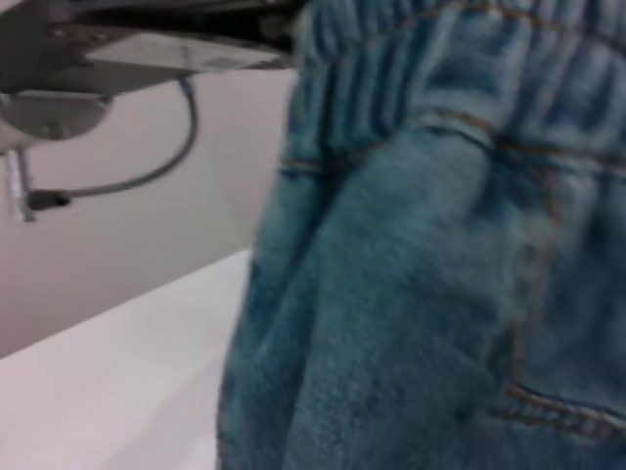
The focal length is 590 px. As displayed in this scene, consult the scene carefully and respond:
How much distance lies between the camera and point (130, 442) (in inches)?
15.79

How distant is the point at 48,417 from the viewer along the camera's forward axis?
457mm

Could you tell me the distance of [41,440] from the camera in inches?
17.07

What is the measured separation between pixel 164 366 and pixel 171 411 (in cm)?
6.2

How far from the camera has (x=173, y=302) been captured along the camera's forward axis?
1.869 ft

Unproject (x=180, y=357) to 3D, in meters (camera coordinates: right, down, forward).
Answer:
(-0.111, 0.097, 0.476)

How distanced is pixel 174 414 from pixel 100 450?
2.06 inches

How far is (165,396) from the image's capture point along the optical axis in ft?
1.432

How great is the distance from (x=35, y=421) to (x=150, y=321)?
0.411ft

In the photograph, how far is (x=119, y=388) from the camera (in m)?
0.464

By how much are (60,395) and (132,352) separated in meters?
0.063

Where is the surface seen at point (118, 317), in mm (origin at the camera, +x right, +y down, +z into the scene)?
(-193, 78, 572)

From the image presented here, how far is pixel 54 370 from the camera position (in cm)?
51.8

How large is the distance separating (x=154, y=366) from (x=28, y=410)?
0.339 feet

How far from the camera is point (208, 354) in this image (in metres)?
0.469

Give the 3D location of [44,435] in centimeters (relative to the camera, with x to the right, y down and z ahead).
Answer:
(-20.1, 14.5, 43.8)

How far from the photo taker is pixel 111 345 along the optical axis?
0.529 metres
